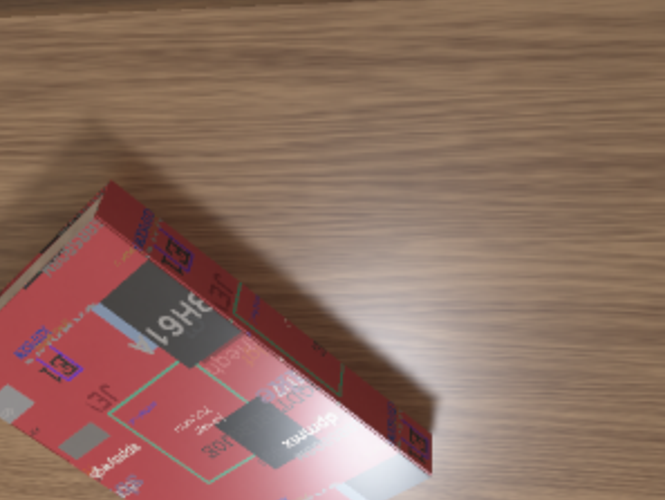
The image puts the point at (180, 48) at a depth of 396 millimeters.
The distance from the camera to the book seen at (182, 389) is 475 millimeters.
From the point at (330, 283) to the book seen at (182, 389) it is 92 millimeters.
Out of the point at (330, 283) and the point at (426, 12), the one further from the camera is the point at (330, 283).
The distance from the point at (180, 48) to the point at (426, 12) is 98 millimeters.
